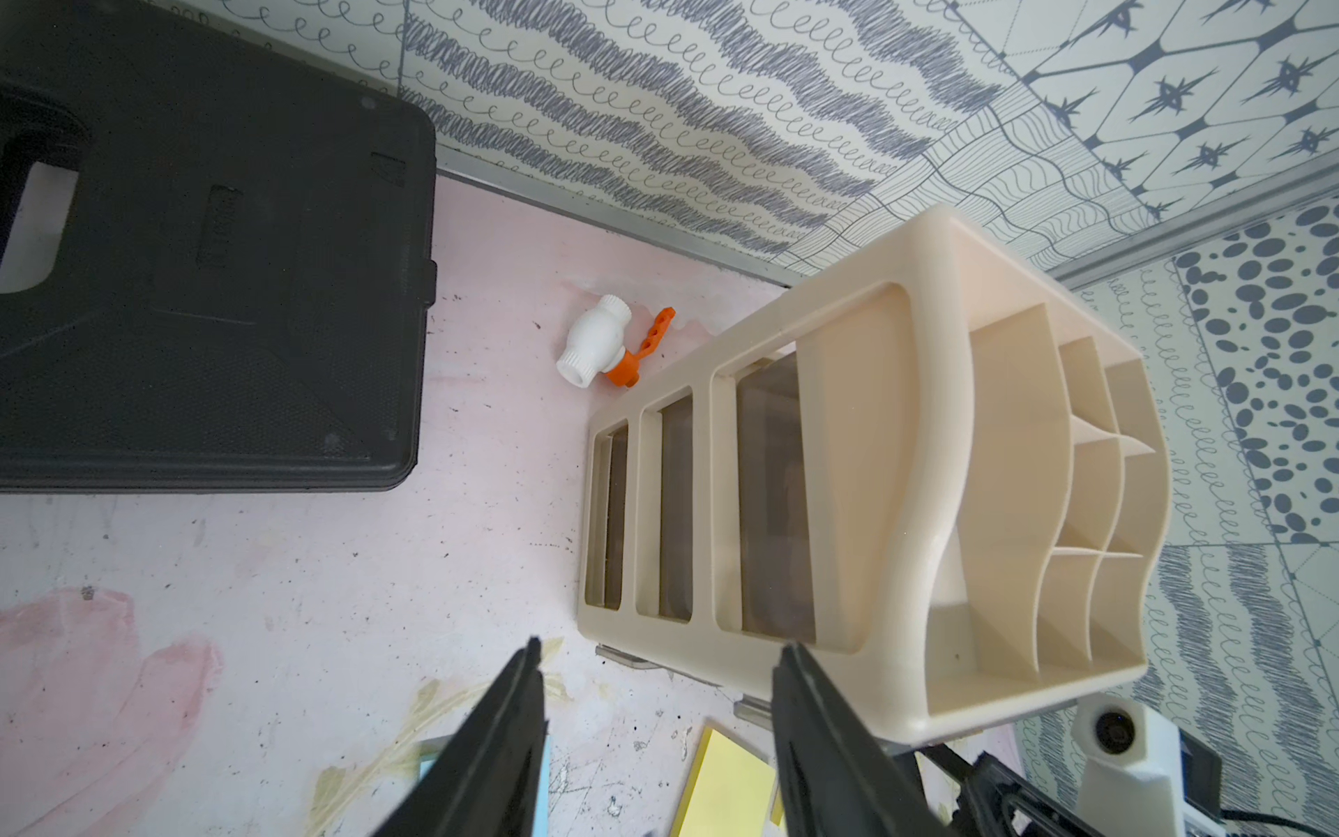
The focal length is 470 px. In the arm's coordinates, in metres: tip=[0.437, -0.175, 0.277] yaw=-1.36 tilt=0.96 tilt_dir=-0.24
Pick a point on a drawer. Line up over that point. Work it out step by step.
Drawer: pixel (869, 448)
Going straight down, the gripper lands at: (446, 622)
Offset right in the image: about 0.090 m
Offset up in the image: about 0.058 m
Image right, in the arm's axes = (cos(yaw), sin(yaw)) = (cos(-1.36), sin(-1.36)) = (0.209, -0.978)
Image up, in the arm's axes = (-sin(yaw), cos(yaw)) = (0.978, 0.209)
Move = offset right * image right + offset up * image up = 0.090 * (0.209, -0.978) + 0.058 * (0.978, 0.209) = (0.076, -0.076) m
Target = tip + move = (0.437, -0.175) + (0.076, -0.076) = (0.513, -0.251) m
Length of the move = sqrt(0.076^2 + (-0.076)^2) = 0.107 m
Lined up already (within 0.02 m)? 0.107 >= 0.02, so no
